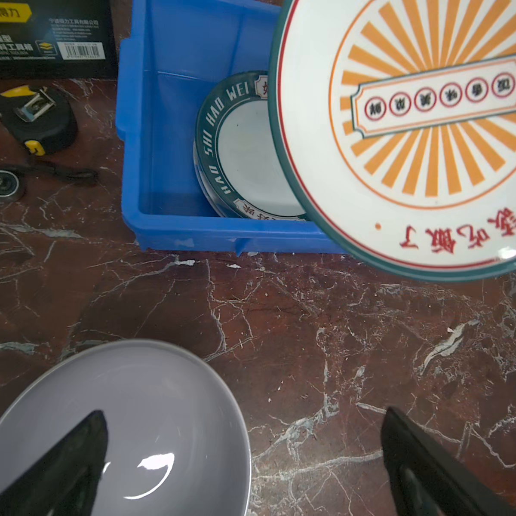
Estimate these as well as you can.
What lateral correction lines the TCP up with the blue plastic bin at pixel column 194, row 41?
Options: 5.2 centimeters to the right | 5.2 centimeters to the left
5.2 centimeters to the left
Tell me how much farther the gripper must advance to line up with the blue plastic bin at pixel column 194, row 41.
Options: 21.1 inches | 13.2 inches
13.2 inches
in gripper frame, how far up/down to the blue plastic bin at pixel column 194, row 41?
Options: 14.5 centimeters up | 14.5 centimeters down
14.5 centimeters up
